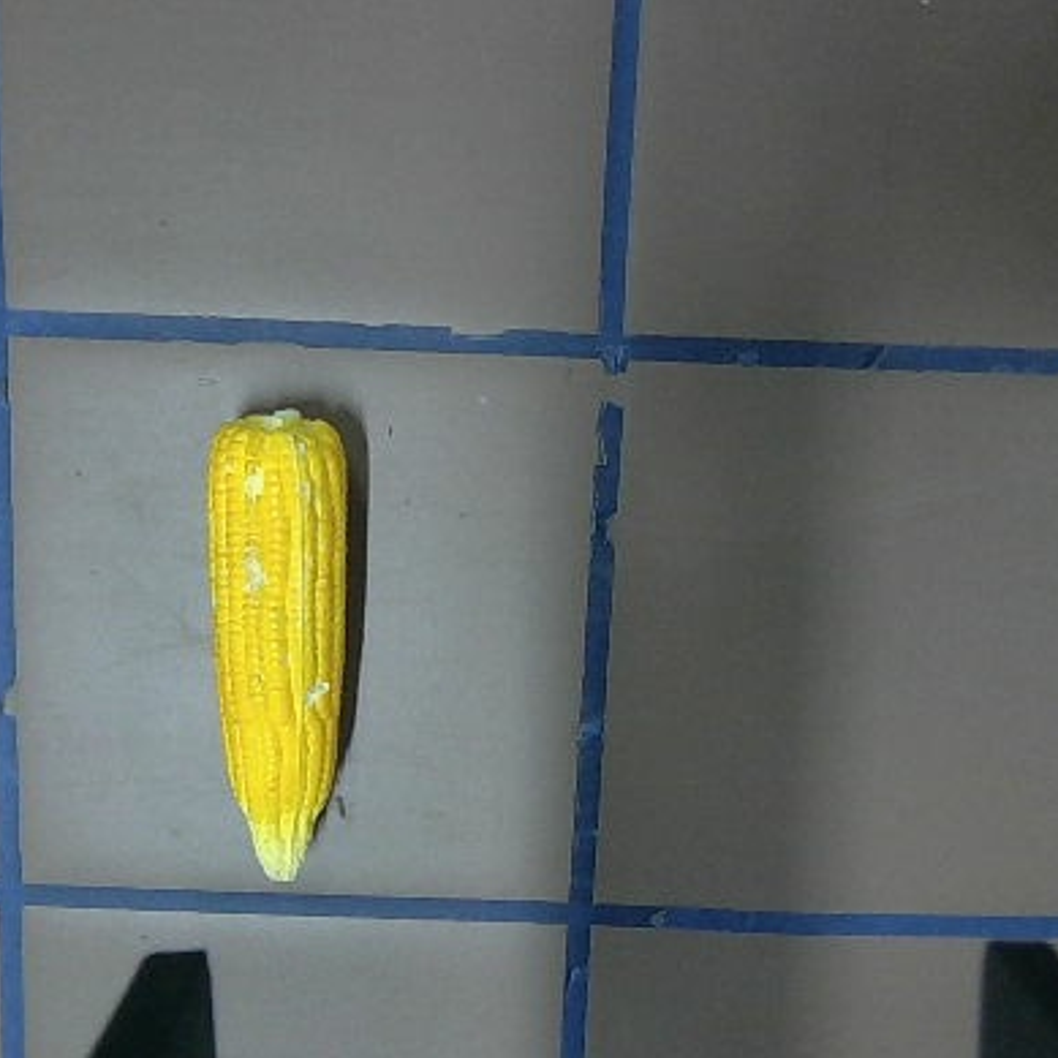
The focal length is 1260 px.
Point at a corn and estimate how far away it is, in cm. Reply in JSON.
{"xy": [278, 477], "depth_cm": 44.7}
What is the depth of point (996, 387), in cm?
48.9
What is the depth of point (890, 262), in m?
0.48
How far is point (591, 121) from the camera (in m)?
0.47
